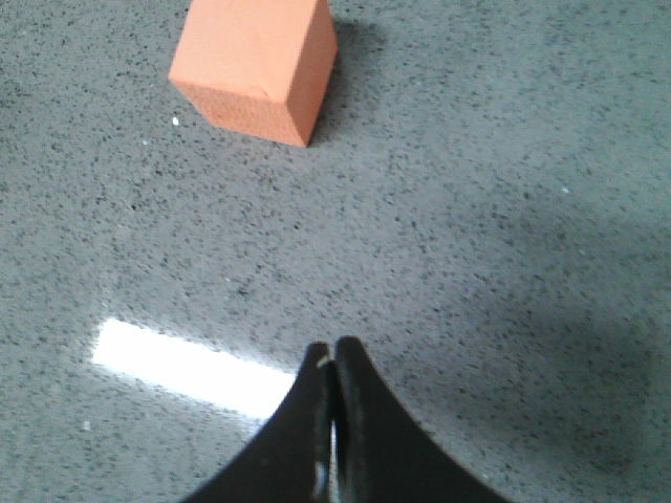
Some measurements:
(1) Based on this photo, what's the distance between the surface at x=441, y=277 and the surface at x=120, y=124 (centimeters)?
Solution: around 20.7 cm
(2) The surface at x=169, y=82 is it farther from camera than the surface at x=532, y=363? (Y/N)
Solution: Y
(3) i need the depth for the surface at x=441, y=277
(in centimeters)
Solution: around 26.9 cm
